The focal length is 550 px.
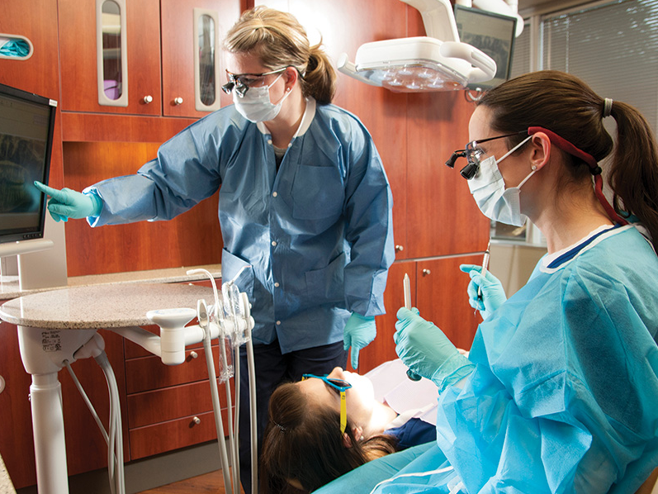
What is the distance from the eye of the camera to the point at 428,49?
241 centimetres

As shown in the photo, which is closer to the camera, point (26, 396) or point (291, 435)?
point (291, 435)

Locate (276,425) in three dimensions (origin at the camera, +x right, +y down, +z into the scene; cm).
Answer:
(-13, 46, 141)

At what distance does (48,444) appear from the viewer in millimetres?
1343

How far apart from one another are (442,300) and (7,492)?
9.12 ft

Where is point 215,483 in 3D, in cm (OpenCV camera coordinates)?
(-49, 101, 232)

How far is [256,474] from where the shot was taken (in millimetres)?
1424

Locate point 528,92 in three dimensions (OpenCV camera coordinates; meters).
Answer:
(0.39, -0.30, 1.09)

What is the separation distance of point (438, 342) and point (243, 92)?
35.7 inches

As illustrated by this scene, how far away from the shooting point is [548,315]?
89 cm

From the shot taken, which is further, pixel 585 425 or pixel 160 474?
pixel 160 474

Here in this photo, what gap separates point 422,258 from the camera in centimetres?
305

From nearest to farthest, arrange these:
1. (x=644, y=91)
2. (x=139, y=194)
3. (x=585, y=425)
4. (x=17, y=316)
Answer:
1. (x=585, y=425)
2. (x=17, y=316)
3. (x=139, y=194)
4. (x=644, y=91)

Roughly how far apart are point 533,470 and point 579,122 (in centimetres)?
63

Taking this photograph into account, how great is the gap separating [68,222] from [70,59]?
0.63 meters

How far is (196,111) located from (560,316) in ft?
6.12

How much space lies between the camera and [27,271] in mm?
1910

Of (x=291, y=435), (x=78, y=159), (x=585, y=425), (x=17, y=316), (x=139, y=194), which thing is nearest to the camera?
(x=585, y=425)

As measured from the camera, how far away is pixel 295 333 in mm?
1761

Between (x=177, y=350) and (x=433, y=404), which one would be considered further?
(x=433, y=404)

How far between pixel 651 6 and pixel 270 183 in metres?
3.41

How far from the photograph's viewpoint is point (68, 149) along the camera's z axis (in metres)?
2.23

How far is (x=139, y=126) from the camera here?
2204 millimetres
